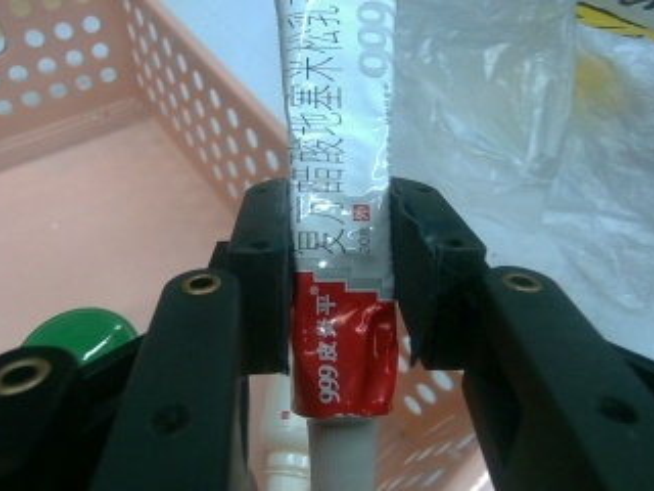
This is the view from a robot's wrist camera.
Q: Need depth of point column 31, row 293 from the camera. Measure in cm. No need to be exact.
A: 21 cm
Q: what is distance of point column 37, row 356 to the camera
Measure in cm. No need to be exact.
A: 6 cm
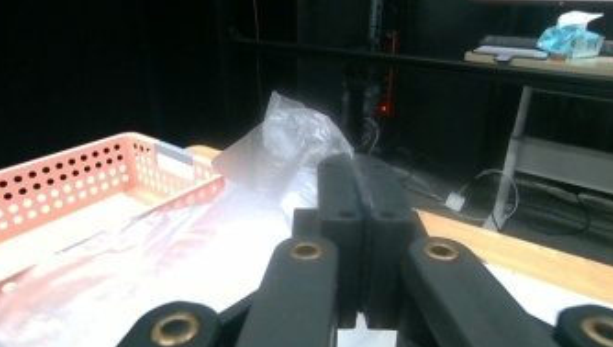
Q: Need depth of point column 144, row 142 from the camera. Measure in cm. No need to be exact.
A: 53 cm
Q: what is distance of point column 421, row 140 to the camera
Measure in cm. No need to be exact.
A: 192 cm
